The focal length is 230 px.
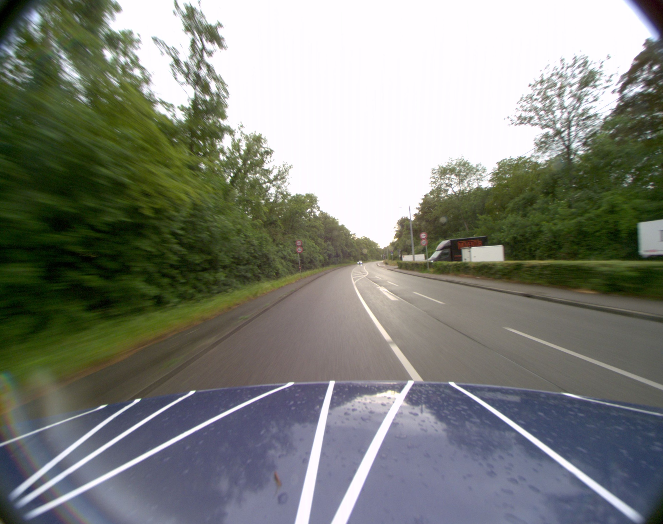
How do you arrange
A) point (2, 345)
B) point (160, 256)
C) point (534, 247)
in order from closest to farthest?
point (2, 345), point (160, 256), point (534, 247)

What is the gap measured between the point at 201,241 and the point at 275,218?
1852 centimetres

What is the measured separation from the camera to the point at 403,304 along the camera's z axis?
28.6 feet

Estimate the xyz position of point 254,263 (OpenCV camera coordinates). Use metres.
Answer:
(-5.15, -0.08, 15.35)

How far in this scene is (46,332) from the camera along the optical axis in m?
5.02

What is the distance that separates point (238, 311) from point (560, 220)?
30.4 metres

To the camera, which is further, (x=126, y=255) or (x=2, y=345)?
(x=126, y=255)

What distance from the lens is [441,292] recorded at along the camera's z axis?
11.0m

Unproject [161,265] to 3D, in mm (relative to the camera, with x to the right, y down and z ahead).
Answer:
(-5296, 27, 7185)

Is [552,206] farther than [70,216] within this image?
Yes

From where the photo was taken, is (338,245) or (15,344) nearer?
(15,344)

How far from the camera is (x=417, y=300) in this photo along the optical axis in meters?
9.32

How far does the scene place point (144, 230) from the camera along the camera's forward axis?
6.26m

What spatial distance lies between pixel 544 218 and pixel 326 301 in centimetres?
2606

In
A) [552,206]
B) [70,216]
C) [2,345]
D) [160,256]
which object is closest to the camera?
[2,345]

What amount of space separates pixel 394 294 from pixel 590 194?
1023 inches

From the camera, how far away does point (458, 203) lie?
40.6 m

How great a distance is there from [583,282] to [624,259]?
18112 mm

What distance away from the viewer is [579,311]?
21.1ft

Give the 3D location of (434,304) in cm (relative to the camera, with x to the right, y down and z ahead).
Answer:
(366, 144, 834)

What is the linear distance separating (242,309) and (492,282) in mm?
12246

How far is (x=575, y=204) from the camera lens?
66.2 feet

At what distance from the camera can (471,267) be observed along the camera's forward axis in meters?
14.5
